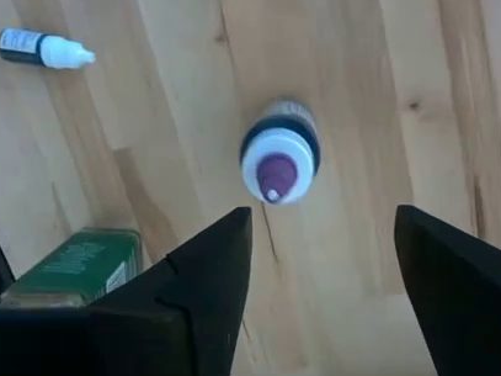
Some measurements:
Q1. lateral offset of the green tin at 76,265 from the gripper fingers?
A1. Left 130 mm

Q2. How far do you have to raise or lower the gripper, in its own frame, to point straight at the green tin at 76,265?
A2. Down 74 mm

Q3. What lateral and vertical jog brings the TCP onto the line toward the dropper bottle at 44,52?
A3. Left 147 mm, then up 35 mm

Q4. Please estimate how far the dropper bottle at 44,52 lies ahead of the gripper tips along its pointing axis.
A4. 127 mm

